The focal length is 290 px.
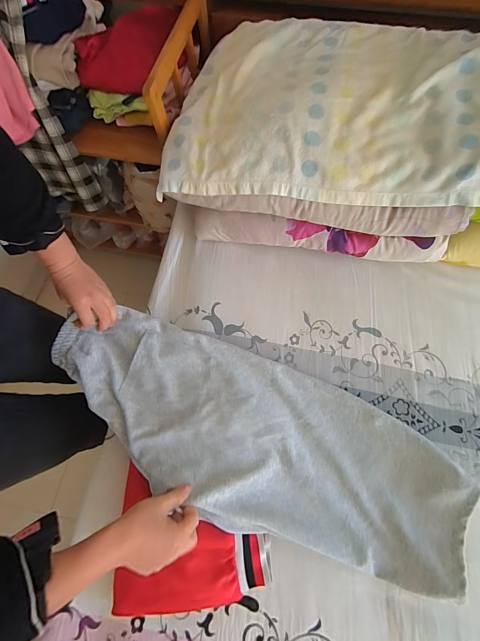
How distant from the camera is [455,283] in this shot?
0.584 meters

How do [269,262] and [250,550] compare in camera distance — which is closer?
[250,550]

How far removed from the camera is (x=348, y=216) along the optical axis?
1.635 feet

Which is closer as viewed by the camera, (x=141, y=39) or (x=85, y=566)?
(x=85, y=566)

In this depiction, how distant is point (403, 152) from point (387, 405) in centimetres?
45.4

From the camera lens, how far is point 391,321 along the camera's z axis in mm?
583

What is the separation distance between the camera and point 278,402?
1.778ft

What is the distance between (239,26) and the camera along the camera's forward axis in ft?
1.706

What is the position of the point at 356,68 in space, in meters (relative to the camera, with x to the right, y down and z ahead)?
(0.211, -0.454, 0.454)

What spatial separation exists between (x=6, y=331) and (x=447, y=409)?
78.7 cm

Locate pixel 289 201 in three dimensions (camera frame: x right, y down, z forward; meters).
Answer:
(0.092, -0.220, 0.495)

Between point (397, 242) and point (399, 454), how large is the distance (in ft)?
1.278

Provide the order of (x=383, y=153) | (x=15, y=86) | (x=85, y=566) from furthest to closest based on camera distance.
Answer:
(x=15, y=86) > (x=383, y=153) > (x=85, y=566)

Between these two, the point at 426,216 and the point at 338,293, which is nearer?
the point at 426,216

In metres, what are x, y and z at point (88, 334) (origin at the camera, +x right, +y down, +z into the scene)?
(-0.253, 0.017, 0.509)

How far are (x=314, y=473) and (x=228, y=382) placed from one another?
0.679 feet

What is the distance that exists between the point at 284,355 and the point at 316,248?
0.234 meters

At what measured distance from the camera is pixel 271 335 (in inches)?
23.16

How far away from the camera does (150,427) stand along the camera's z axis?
0.488 m

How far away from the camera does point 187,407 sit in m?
0.510

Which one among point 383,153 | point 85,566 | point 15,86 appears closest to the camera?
point 85,566

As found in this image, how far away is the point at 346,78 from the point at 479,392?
0.632 m

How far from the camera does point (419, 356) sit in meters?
0.565
